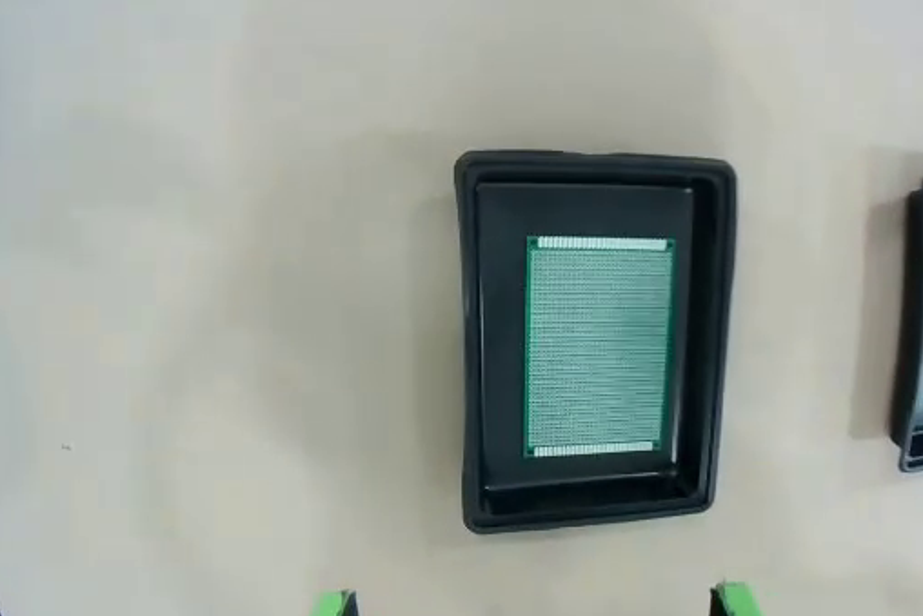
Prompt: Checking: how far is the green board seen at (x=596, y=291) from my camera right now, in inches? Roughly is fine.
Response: 13 in or so.

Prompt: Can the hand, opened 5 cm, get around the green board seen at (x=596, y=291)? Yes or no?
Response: No.

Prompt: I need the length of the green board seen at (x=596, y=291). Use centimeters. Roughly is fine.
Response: 12 cm or so.

